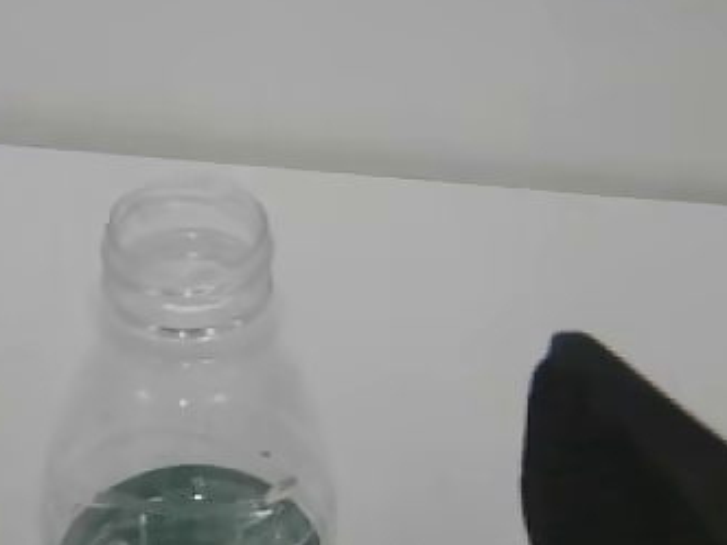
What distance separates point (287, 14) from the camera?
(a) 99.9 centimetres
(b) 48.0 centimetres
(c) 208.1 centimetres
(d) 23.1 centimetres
b
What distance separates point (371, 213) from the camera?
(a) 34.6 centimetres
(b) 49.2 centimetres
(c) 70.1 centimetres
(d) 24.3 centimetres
b
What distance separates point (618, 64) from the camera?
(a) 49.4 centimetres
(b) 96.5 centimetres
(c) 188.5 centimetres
a
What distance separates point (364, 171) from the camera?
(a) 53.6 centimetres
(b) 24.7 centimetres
a
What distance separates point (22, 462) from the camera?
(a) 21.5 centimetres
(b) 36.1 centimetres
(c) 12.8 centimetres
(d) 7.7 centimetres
b
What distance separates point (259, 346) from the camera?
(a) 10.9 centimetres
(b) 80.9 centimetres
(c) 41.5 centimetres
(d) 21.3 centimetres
c
